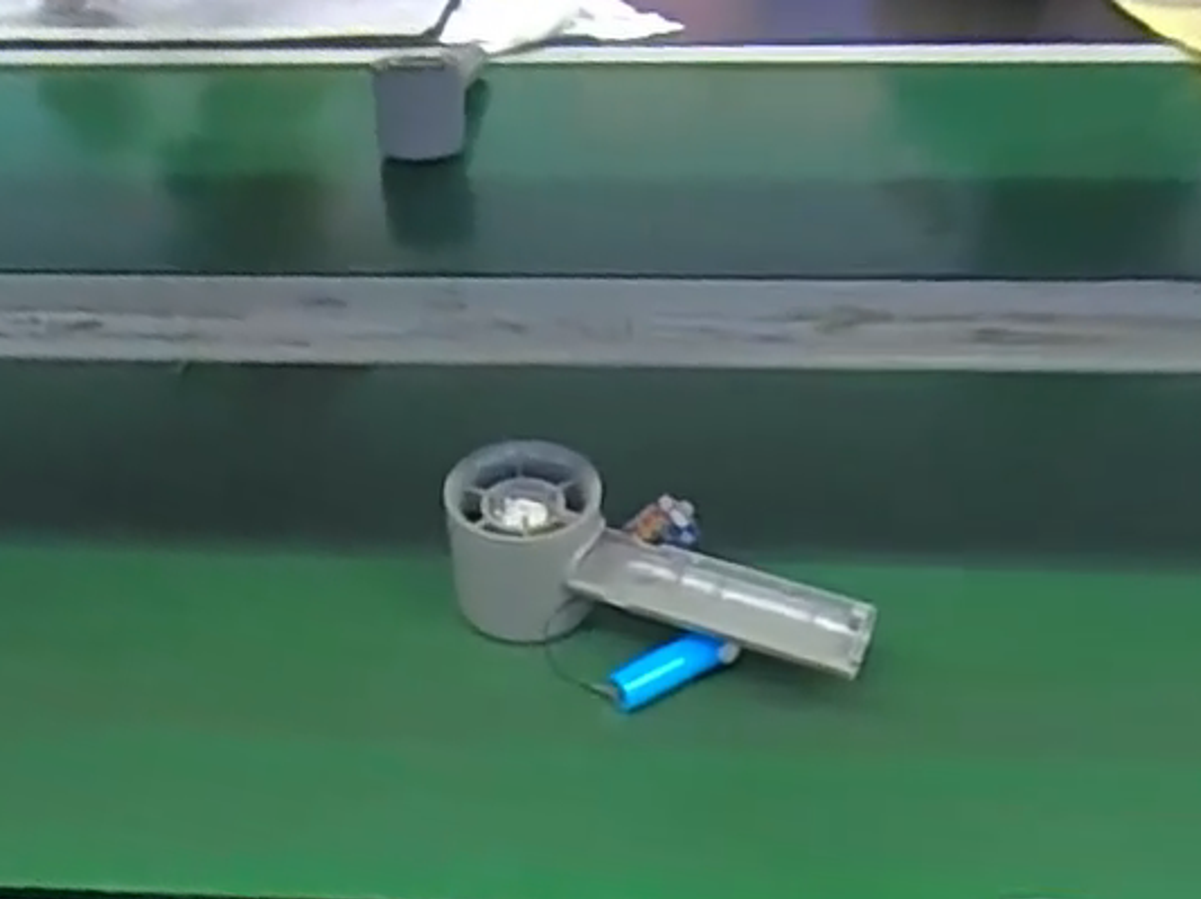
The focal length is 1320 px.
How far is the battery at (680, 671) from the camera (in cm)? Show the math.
Opposite edges: (616, 704), (736, 644)
Real span: about 4.9 cm
Span in the image = sqrt((736 - 616)^2 + (704 - 644)^2) = 134 px
Distance = focal length * real span / span in the image = 1320 * 4.9 / 134 = 48.3 cm
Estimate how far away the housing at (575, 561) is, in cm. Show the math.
Opposite edges: (452, 561), (875, 608)
Real span: about 15.8 cm
Span in the image = sqrt((875 - 452)^2 + (608 - 561)^2) = 426 px
Distance = focal length * real span / span in the image = 1320 * 15.8 / 426 = 49.0 cm
